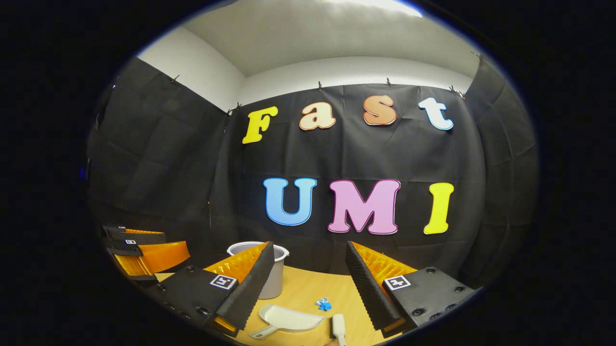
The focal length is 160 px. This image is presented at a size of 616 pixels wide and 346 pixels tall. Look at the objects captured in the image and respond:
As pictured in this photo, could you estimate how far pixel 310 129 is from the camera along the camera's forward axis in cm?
84.9

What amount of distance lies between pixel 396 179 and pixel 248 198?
801 millimetres

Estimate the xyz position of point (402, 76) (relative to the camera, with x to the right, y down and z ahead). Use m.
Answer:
(0.791, -0.961, 0.843)

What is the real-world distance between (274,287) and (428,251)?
740mm

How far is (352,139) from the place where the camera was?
76.1 cm

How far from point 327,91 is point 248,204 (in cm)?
100.6

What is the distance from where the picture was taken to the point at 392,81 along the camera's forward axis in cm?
83.2

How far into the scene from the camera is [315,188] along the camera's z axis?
75.3 centimetres

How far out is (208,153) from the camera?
0.87 metres

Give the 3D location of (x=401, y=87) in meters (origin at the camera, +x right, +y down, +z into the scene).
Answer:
(0.655, -0.716, 0.763)

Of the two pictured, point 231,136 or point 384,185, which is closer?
point 384,185

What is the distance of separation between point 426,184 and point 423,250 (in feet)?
1.26

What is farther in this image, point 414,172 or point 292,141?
point 292,141

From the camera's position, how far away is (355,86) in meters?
0.87

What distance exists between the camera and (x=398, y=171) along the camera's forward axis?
2.121ft

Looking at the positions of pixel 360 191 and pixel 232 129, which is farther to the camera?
pixel 232 129

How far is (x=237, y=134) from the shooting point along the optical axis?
0.95 meters

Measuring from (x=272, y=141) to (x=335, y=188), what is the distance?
1.587ft

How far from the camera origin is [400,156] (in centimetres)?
66.1

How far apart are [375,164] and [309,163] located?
0.34 m

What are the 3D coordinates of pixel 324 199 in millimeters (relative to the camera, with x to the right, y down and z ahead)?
(76, 122, 729)
